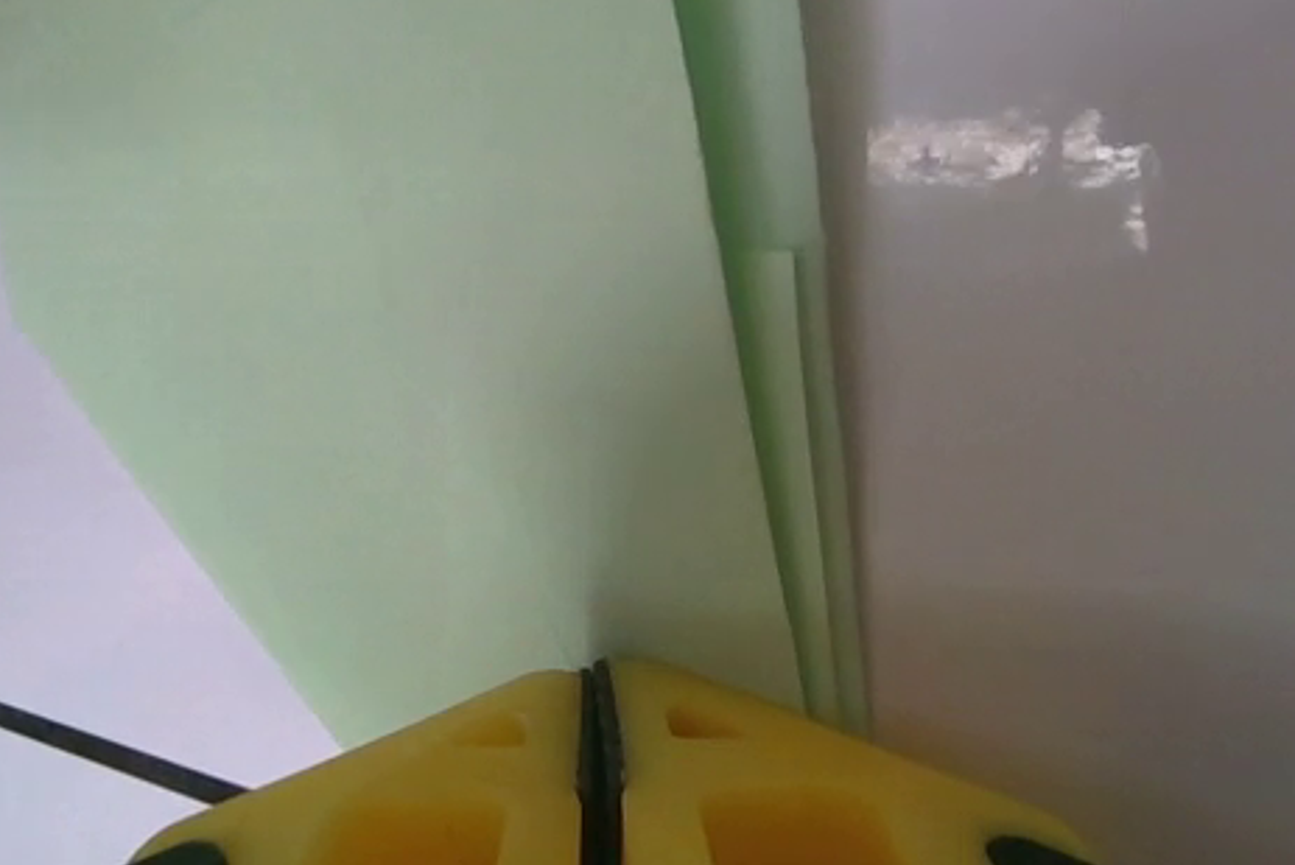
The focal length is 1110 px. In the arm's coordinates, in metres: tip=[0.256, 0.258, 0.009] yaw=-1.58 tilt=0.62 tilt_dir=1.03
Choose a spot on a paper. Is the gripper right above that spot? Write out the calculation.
Paper: pixel (359, 200)
Where the gripper would land: (617, 720)
Error right in the image ≈ -0.024 m
Error up in the image ≈ 0.044 m
Image right, in the arm's axes = (cos(yaw), sin(yaw)) = (cos(-1.58), sin(-1.58)) = (-0.009, -1.000)
Image up, in the arm's axes = (-sin(yaw), cos(yaw)) = (1.000, -0.009)
Move = error right × image right + error up × image up = -0.024 × (-0.009, -1.000) + 0.044 × (1.000, -0.009) = (0.044, 0.024) m
Target = tip + move = (0.256, 0.258) + (0.044, 0.024) = (0.300, 0.282) m
Length of the move = √(0.044² + 0.024²) = 0.050 m
Lined up (within 0.02 m)? 0.050 ≥ 0.02, so no
